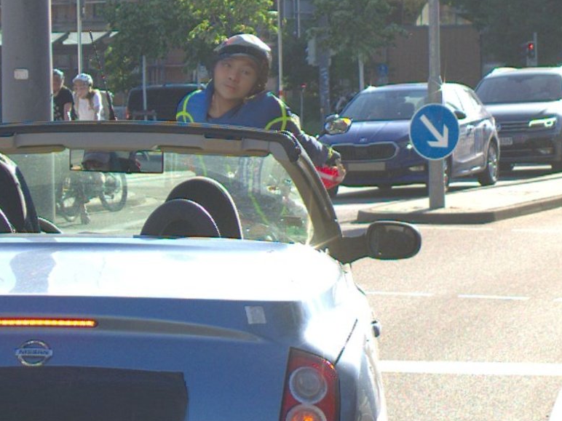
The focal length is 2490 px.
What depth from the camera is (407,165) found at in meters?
32.0

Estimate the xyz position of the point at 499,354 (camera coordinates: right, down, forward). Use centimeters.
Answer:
(124, 81, 1436)

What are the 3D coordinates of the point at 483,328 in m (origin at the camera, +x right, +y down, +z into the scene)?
(1.25, 0.73, 15.69)

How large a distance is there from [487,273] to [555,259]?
6.40 ft

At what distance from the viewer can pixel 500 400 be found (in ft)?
40.3

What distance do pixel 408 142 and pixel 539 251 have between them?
1010 centimetres

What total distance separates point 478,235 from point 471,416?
12.6 metres

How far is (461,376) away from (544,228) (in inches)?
479

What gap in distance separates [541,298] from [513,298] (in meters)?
0.22

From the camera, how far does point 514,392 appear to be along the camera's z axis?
41.4 feet

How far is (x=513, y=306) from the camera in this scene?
17297 millimetres

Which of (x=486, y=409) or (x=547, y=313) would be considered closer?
(x=486, y=409)

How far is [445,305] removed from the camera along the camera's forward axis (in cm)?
1734

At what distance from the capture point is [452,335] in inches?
600

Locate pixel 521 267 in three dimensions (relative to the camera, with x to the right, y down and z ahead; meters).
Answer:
(1.99, 0.47, 20.87)

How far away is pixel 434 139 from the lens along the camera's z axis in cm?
2665

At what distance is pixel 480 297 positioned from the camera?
17.9m

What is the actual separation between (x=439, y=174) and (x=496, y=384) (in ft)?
63.0

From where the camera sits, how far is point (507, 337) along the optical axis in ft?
49.9
